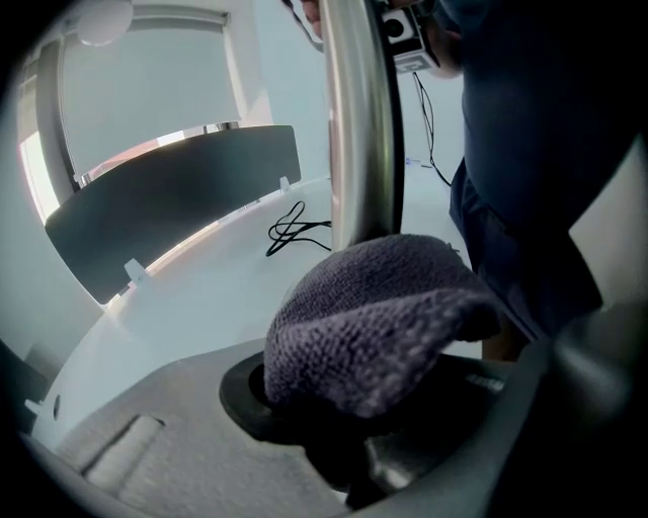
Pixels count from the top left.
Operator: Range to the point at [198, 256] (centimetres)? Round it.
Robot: Around 29 centimetres.
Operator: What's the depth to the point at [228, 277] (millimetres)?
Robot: I'd say 229 millimetres.
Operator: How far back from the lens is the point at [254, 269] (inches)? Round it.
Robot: Estimated at 9 inches.
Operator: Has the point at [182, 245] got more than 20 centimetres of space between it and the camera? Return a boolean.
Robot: true
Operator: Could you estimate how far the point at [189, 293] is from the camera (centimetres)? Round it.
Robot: 21 centimetres or so.
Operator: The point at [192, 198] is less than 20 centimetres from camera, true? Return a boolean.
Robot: false
